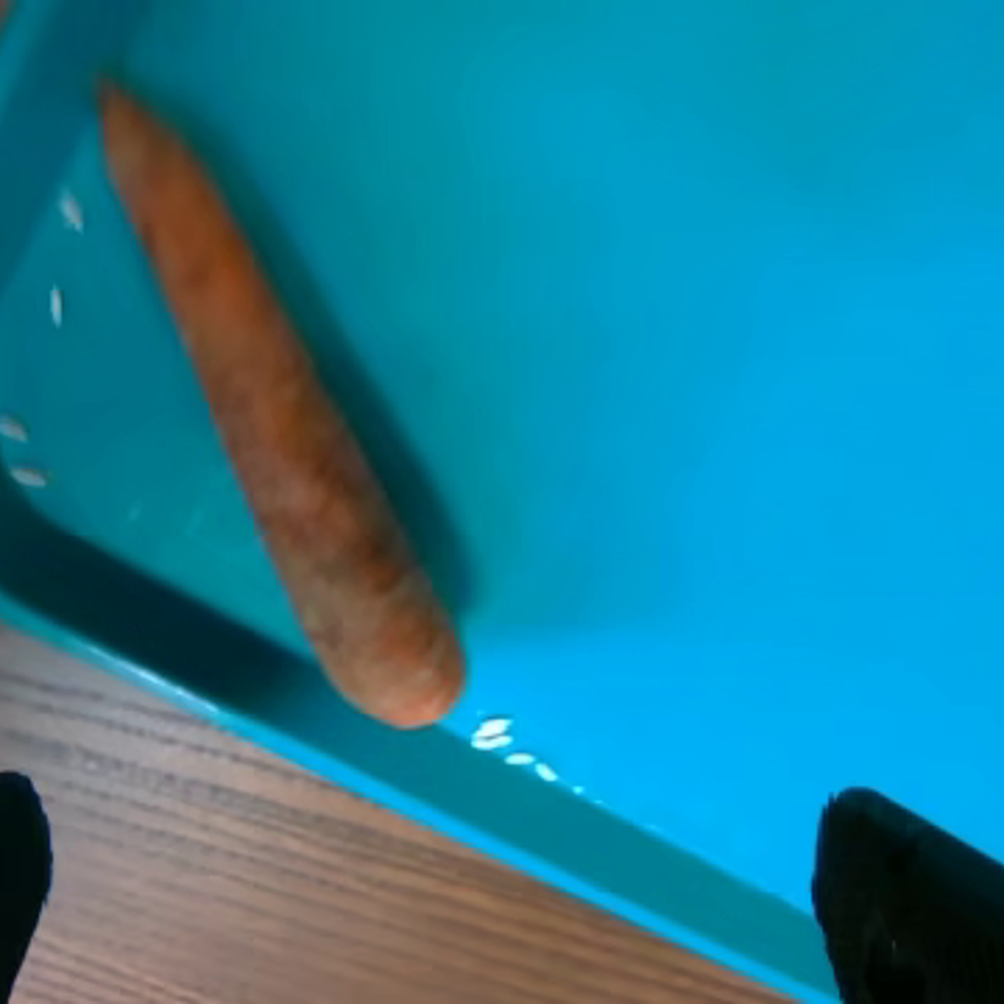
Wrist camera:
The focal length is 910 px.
> What does the carrot measure across? Round it. Say it as you would aloud.
Two centimetres.
> What's the overall length of the carrot? Round it. Say it as you would aloud.
Twelve centimetres.
